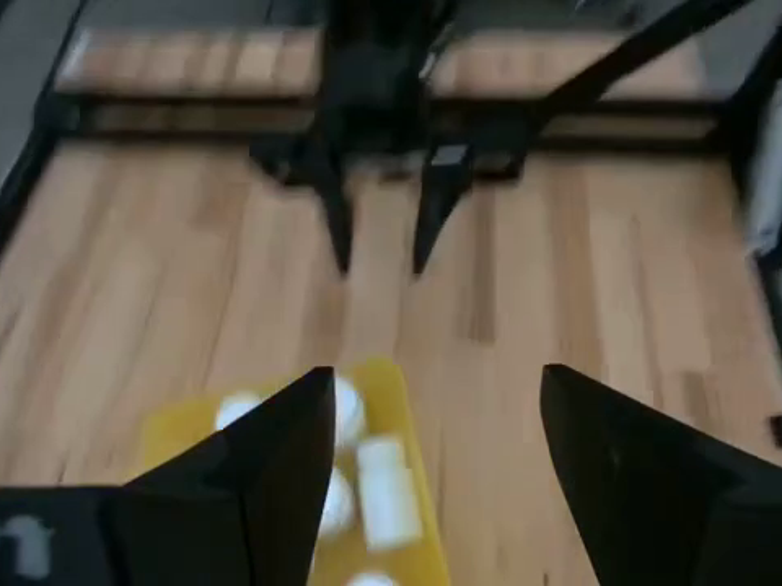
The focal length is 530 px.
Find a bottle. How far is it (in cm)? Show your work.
Pixel: (390, 518)
Endpoints: (375, 437), (396, 545)
Apparent span = √((396 - 375)² + (545 - 437)²) = 110 px
Real span ≈ 7.3 cm
Distance = focal length × real span / apparent span = 530 × 7.3 / 110 = 35.2 cm
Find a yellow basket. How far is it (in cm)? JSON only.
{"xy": [176, 428], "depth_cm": 37.2}
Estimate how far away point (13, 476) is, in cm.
41.6
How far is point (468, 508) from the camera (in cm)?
39.1
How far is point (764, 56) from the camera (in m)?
0.455
